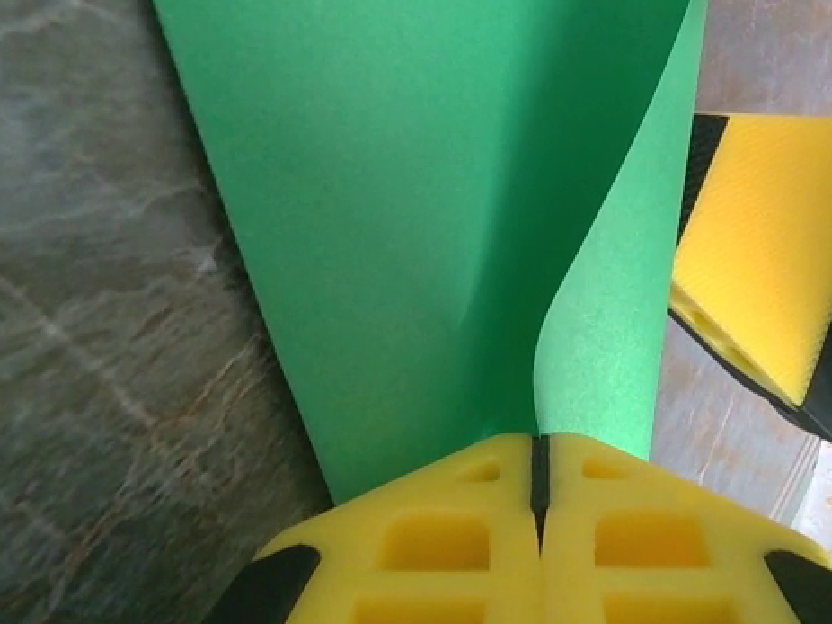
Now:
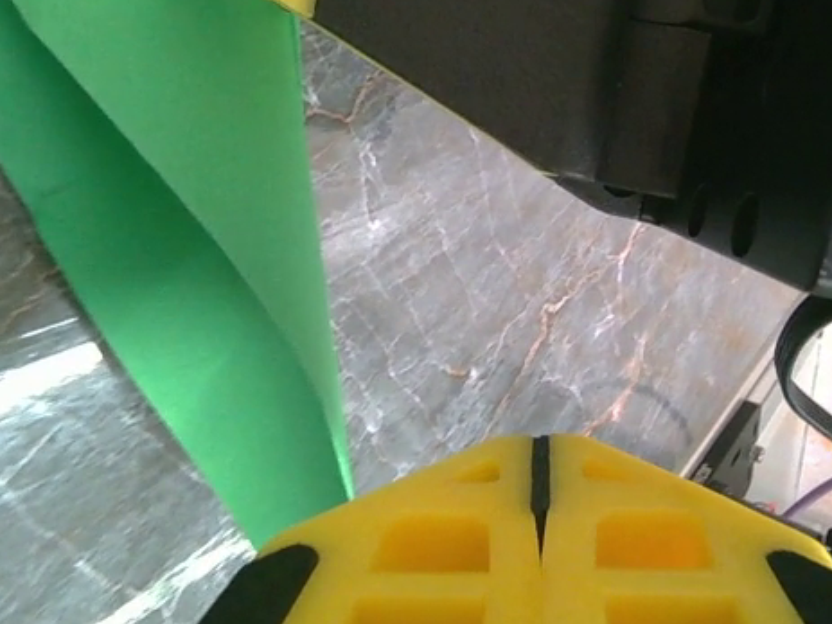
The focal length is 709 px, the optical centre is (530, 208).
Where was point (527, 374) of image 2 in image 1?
hidden
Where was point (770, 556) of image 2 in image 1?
on the gripper
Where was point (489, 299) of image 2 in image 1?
hidden
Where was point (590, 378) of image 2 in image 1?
hidden
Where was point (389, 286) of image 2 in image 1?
hidden
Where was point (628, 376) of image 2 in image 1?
hidden
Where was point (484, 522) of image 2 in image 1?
on the gripper
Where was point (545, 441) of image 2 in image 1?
on the gripper
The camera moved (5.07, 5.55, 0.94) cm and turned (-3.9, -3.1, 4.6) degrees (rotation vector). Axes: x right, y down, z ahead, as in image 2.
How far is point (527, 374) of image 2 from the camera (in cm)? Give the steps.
Match in image 1: hidden, so can't triangulate
Depth by eye ≈ 21.0 cm
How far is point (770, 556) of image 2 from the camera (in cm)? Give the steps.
Match in image 1: it moves with the camera, so can't triangulate
Depth by eye ≈ 6.1 cm
